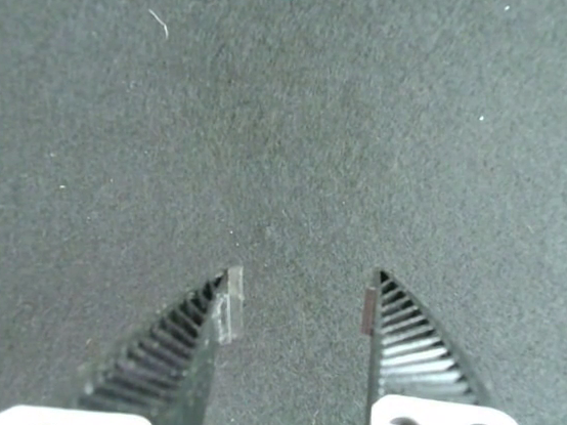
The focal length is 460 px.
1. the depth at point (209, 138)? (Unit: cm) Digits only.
20.4
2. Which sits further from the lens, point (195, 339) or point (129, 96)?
point (129, 96)
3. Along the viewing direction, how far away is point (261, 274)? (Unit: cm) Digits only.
21.1
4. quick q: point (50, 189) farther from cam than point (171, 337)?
yes
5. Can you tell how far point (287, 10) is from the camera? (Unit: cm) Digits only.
19.7
